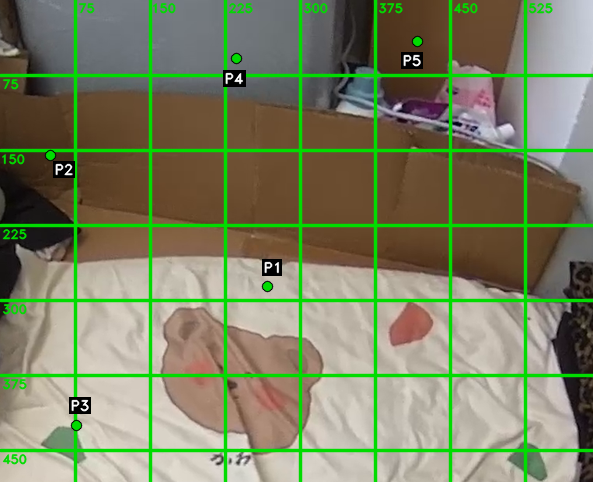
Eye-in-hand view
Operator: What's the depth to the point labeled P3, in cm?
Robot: Looks like 59.1 centimeters.
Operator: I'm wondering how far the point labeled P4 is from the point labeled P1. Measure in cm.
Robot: Somewhere around 31.9 centimeters.
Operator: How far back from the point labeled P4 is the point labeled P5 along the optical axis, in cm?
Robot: That's about 19.2 centimeters.
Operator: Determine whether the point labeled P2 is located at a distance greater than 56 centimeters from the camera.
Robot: yes
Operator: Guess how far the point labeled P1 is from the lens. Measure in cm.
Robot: Looks like 78.9 centimeters.
